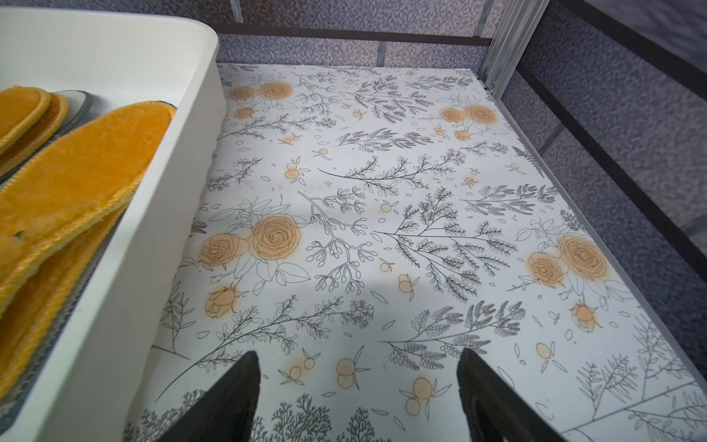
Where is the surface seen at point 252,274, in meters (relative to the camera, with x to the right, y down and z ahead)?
(-0.076, 0.035, 0.180)

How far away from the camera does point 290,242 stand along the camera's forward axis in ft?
0.645

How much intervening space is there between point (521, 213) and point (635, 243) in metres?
0.139

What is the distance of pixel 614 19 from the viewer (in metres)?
0.272

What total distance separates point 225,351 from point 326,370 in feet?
0.206

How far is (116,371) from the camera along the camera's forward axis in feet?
0.355

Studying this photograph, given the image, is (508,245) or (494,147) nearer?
(508,245)

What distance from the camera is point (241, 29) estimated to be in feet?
1.176

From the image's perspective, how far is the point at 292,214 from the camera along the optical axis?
212 mm

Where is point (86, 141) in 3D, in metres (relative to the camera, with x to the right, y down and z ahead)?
(-0.206, -0.058, 0.188)

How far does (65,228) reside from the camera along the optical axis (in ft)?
0.469

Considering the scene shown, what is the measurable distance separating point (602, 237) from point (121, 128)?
0.493 meters

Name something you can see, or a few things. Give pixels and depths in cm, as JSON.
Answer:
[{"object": "box wall", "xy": [160, 214], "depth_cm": 13.4}]

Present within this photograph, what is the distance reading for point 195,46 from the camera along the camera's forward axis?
0.240 m

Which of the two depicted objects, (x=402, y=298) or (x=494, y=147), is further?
(x=494, y=147)

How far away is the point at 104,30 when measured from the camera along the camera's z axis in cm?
23.1

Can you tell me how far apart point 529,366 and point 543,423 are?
12.5 cm

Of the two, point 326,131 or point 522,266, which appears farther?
point 326,131
